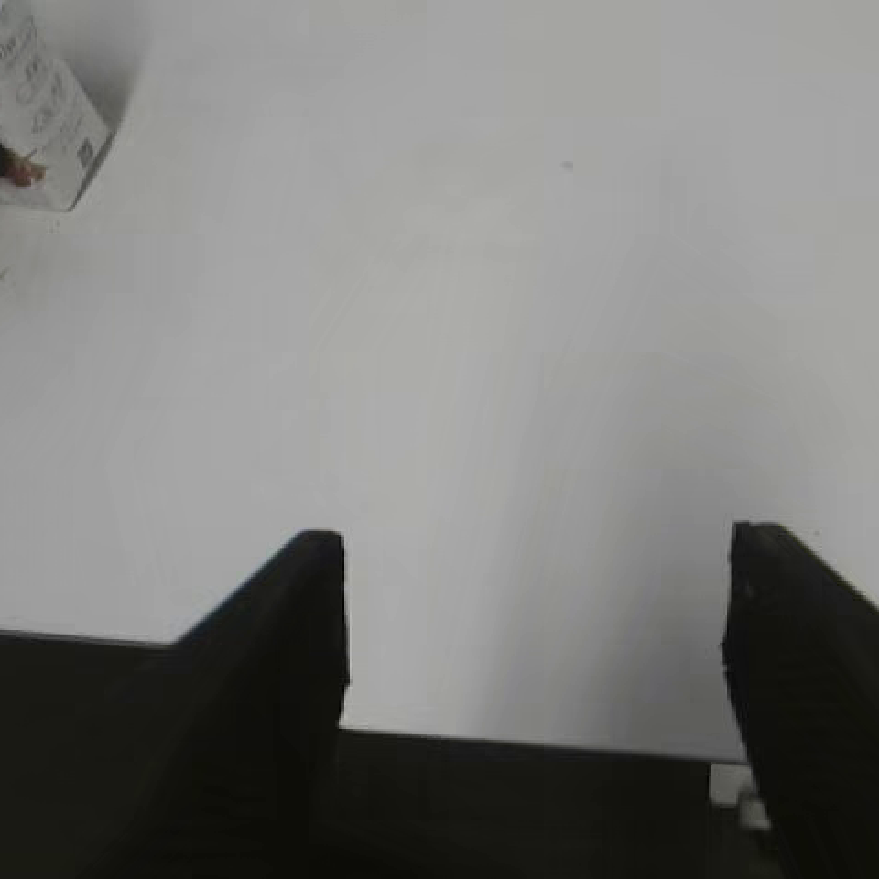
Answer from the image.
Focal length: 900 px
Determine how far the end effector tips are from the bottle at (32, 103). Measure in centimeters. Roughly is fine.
roughly 36 cm
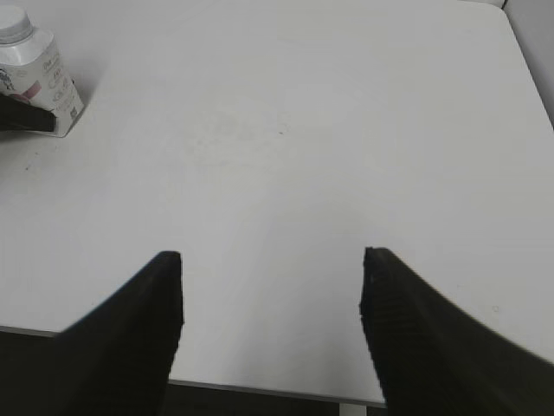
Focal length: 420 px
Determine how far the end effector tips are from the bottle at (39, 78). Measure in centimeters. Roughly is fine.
roughly 37 cm
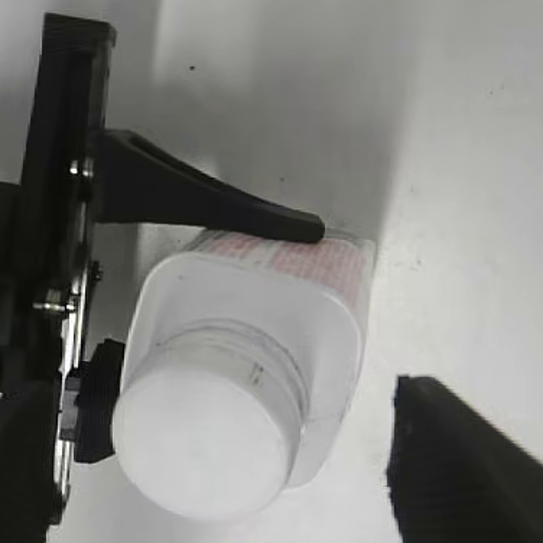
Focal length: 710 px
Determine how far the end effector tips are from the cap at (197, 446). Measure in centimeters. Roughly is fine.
roughly 2 cm
